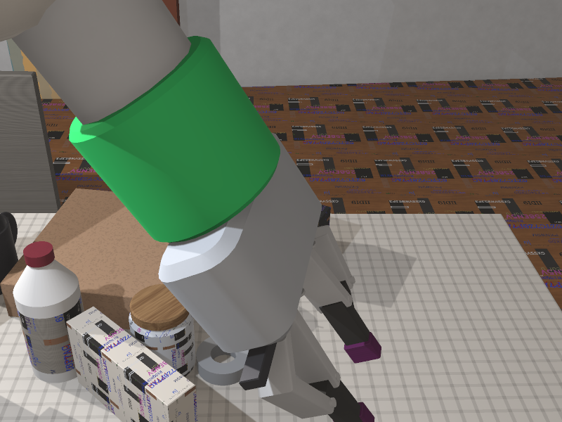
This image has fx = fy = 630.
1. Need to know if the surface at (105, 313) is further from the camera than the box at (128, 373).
Yes
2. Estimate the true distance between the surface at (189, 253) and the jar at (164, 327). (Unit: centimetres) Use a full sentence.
The segment joining the surface at (189, 253) and the jar at (164, 327) has a length of 44.9 cm.
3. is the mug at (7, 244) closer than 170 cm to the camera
Yes
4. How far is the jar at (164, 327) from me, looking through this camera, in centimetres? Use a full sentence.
The distance between the lens and the jar at (164, 327) is 68.2 cm.
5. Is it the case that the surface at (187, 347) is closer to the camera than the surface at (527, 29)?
Yes
